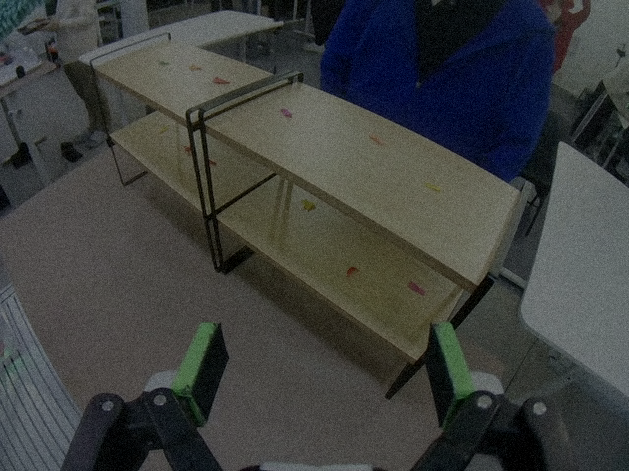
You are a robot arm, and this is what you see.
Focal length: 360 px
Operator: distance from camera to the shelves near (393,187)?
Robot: Roughly 390 millimetres
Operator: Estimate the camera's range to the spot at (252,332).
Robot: Roughly 621 millimetres
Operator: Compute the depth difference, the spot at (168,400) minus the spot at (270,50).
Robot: Roughly -3150 millimetres
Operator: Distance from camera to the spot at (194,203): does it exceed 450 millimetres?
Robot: Yes
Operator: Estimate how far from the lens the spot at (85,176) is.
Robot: Roughly 862 millimetres
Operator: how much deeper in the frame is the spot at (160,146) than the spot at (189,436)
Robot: Roughly 628 millimetres
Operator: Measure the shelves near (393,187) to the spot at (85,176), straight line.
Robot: Roughly 893 millimetres
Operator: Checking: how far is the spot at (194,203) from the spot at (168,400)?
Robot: Roughly 552 millimetres
